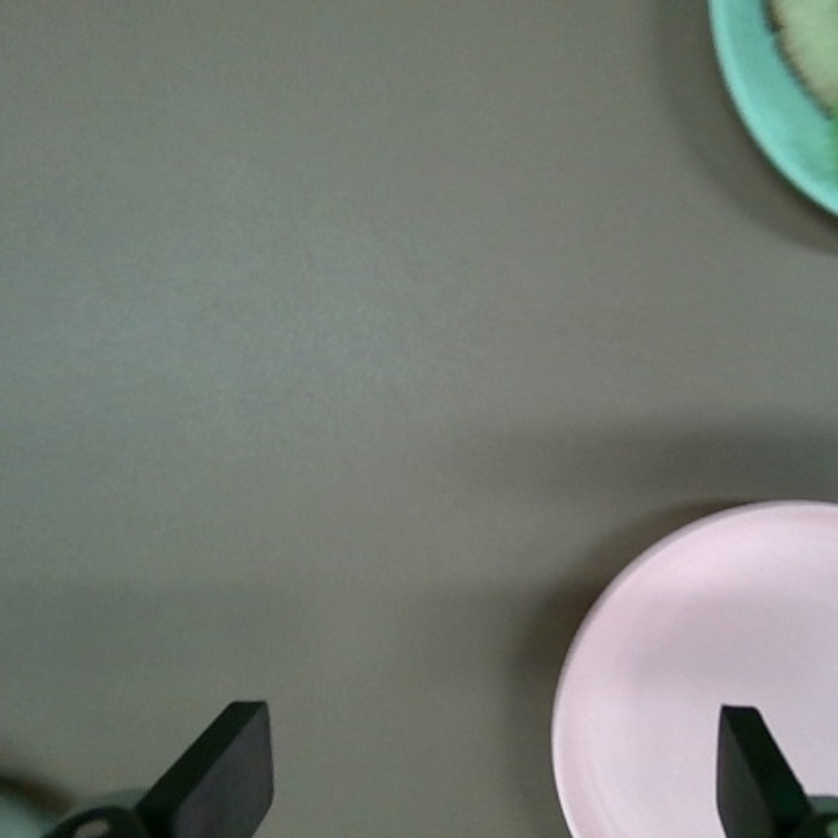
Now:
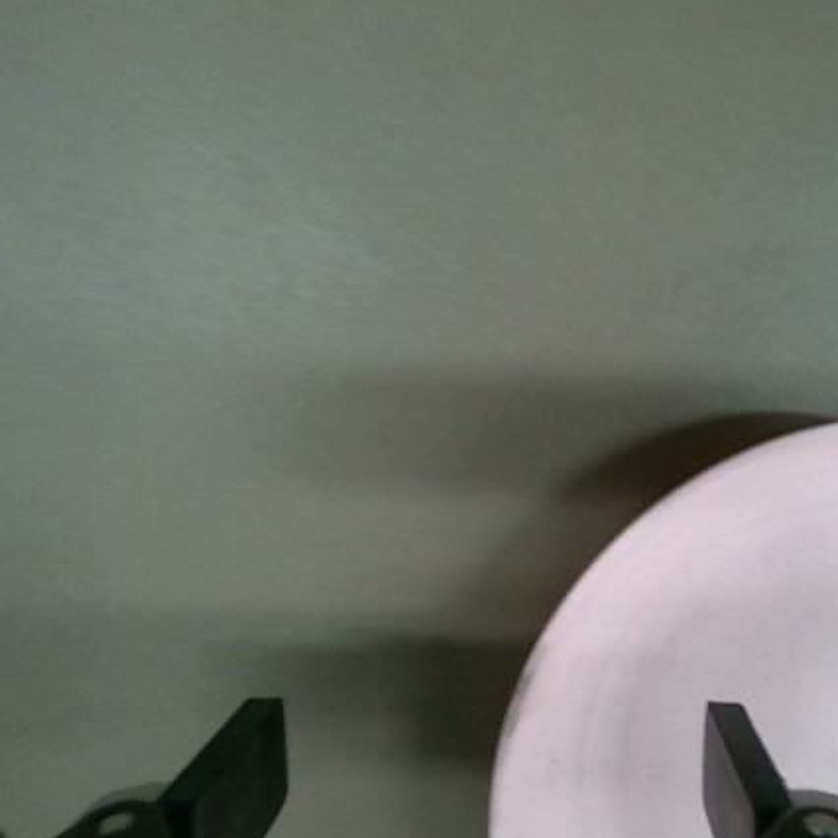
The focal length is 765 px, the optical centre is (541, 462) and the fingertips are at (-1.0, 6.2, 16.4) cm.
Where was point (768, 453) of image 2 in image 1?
[716, 520]
